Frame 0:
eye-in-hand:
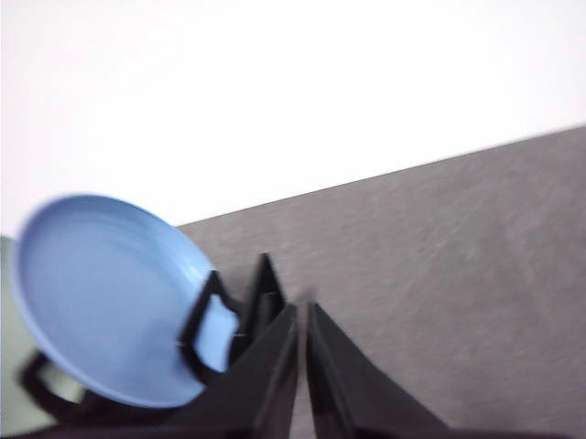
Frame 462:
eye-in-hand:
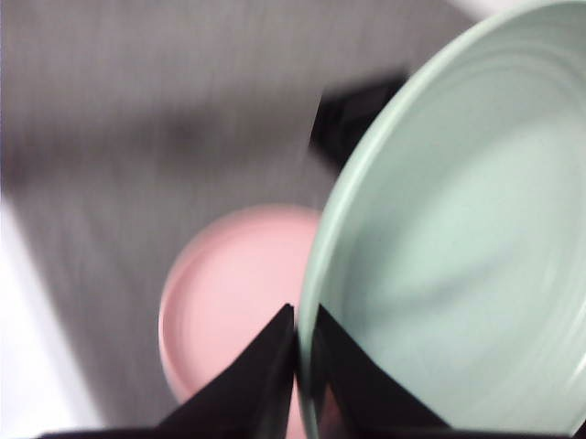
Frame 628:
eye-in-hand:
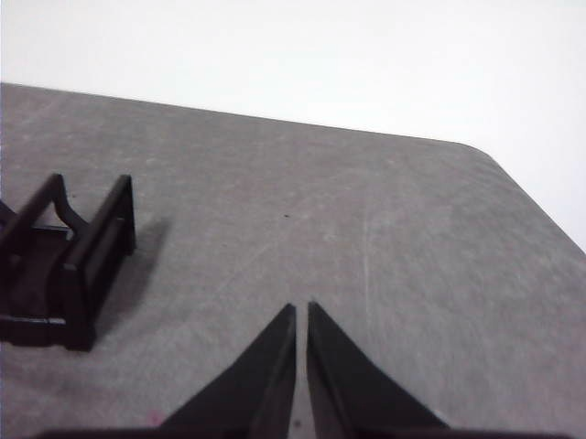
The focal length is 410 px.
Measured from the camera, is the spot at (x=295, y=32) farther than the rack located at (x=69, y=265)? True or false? true
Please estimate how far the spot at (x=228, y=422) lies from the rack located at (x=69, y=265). 8.7 in
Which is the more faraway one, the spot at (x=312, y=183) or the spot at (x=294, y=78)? the spot at (x=294, y=78)
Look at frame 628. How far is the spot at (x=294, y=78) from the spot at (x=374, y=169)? 8.2 in
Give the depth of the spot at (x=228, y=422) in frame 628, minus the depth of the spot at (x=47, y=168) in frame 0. -27.5 in
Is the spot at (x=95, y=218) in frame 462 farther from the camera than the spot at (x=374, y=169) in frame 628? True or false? false
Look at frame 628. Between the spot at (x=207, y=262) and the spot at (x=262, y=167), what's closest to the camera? the spot at (x=207, y=262)
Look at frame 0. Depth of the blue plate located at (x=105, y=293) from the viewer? 13.5 in
